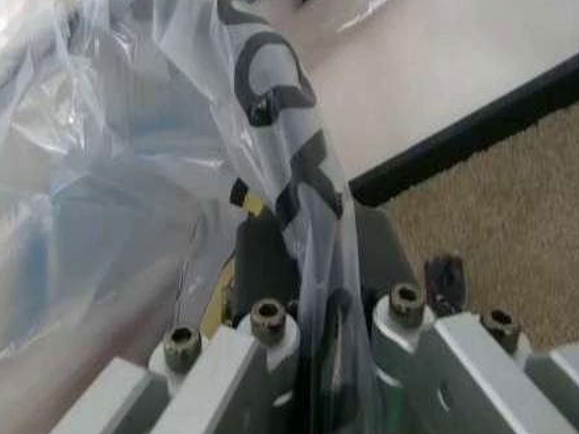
**How far from the camera would you say the surface at [552, 334] is?
(A) 0.259 m
(B) 0.717 m
(C) 0.156 m
(D) 0.431 m**
D

**Checking: how far is the surface at [550, 51] from my camera right now?
(A) 0.268 m
(B) 0.450 m**
B

**how far away is the surface at [577, 333] from the camera in this shot
(A) 0.805 m
(B) 0.421 m**
B

**From the surface at [530, 326], how far is the surface at [550, 51]?
(A) 0.382 m
(B) 0.208 m**
B

**Depth reading at the surface at [417, 90]?
(A) 0.464 m
(B) 0.778 m**
A

**Given 0.9 m, is the surface at [391, 44] nearer the camera than that?
(A) No
(B) Yes**
B

**Depth estimate for the surface at [530, 326], please.
(A) 1.561 m
(B) 1.025 m
(C) 0.442 m
(D) 0.673 m**
C

